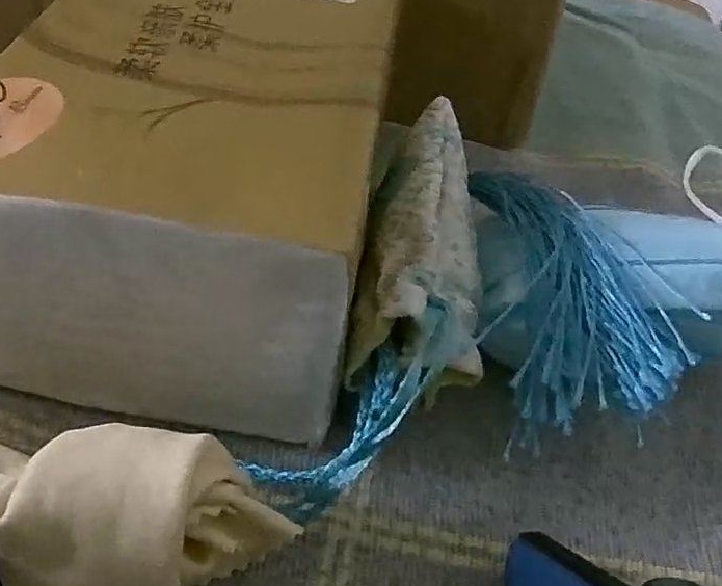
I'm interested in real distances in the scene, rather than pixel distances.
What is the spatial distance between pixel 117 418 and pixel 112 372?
0.051 ft

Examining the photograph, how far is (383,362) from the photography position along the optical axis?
0.149 m

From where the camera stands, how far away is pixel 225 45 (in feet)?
0.568

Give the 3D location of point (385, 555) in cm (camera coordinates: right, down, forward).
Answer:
(0.6, 5.3, 15.3)

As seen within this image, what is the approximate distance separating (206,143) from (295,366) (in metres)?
0.046

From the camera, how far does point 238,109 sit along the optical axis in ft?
0.506

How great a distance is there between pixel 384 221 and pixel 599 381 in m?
0.057

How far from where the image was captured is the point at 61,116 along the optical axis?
0.147 m

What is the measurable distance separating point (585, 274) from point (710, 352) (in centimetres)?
3.4

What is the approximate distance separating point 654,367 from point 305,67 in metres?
0.098

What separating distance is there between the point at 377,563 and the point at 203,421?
0.049m

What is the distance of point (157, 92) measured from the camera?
0.511 ft

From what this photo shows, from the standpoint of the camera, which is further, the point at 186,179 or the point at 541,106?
the point at 541,106

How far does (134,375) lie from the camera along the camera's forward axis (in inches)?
6.16

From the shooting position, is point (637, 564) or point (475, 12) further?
point (475, 12)

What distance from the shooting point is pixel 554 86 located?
296mm

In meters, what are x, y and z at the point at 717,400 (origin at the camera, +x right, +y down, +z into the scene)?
(0.096, 0.026, 0.190)

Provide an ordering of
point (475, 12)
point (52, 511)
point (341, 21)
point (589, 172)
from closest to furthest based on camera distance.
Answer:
1. point (52, 511)
2. point (341, 21)
3. point (475, 12)
4. point (589, 172)

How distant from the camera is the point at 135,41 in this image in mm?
171

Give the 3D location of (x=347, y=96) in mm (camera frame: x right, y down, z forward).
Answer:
(-2, -42, 164)

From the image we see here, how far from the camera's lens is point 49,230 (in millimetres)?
133

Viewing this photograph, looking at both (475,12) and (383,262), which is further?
(475,12)

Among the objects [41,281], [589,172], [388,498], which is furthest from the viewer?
[589,172]
